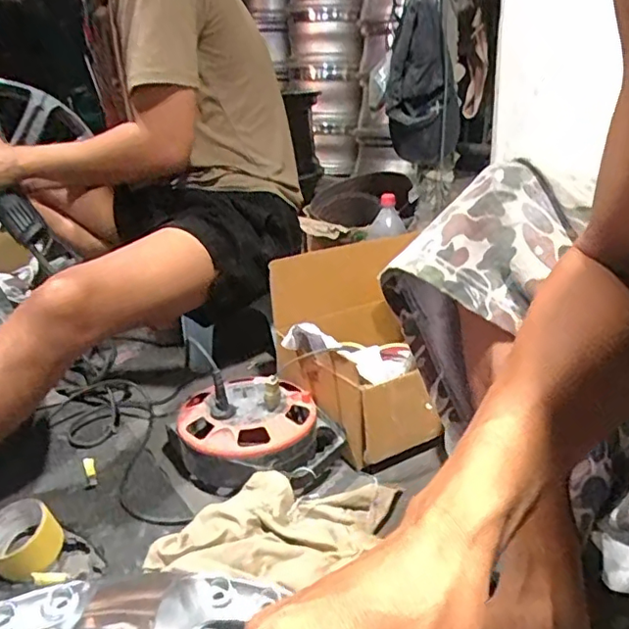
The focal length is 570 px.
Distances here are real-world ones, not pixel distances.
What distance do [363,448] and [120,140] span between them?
0.602m

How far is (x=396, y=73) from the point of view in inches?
40.99

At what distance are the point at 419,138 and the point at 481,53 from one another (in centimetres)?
28.2

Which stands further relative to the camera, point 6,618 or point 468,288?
point 468,288

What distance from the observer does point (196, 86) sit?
936 mm

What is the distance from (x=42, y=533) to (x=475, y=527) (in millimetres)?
660

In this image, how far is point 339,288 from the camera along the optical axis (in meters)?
1.039

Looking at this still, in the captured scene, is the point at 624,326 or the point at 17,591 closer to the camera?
the point at 624,326

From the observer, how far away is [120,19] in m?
0.801

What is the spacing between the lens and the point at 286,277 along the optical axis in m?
0.959

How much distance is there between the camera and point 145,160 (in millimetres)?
949

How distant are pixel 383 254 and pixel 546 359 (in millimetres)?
790

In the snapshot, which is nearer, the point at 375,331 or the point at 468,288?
the point at 468,288

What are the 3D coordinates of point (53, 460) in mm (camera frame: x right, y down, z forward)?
(-414, 232, 910)

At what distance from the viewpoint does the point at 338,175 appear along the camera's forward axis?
2.541m

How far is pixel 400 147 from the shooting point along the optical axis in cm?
107.9

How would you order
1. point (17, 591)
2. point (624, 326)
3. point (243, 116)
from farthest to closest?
point (243, 116) → point (17, 591) → point (624, 326)

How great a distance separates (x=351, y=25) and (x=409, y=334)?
217.1 centimetres

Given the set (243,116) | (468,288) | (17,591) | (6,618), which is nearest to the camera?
(6,618)

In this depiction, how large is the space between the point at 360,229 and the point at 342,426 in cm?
67.3

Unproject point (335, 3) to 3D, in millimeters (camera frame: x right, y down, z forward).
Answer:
(85, -1248, 2302)

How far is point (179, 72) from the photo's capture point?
882 mm

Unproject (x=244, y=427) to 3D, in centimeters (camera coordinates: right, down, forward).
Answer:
(-9.8, 15.9, 80.6)
